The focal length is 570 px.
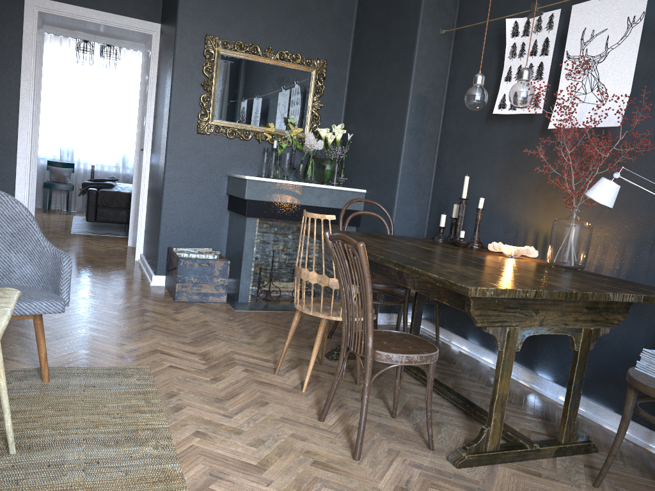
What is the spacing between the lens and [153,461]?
6.25ft

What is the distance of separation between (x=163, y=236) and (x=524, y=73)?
3.11 metres

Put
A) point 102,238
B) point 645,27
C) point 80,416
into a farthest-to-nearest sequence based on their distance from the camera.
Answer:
point 102,238 > point 645,27 > point 80,416

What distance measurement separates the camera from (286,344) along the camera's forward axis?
2.88 meters

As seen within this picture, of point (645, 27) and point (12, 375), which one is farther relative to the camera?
point (645, 27)

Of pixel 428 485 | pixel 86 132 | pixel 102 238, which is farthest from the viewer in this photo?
pixel 86 132

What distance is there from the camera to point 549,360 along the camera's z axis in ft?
10.2

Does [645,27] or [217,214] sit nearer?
[645,27]

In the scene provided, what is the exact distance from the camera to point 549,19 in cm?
313

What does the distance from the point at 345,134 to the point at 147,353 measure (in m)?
2.79

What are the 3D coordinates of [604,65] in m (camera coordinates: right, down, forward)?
(1.35, -0.93, 2.78)

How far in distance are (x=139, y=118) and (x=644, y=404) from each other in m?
5.58

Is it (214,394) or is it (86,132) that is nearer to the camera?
(214,394)

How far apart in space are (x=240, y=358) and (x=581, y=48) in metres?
2.41

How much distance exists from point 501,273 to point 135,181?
5128 millimetres

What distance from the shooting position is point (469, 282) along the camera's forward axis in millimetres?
1911

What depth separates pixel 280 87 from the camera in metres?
4.76

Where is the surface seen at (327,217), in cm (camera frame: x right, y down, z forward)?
(0, -17, 264)

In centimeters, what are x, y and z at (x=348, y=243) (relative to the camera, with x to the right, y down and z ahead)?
(8, -4, 207)

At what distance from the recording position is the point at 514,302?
211 centimetres

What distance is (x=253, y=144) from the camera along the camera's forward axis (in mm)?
4770

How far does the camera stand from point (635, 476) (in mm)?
2236

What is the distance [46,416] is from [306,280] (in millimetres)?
1229
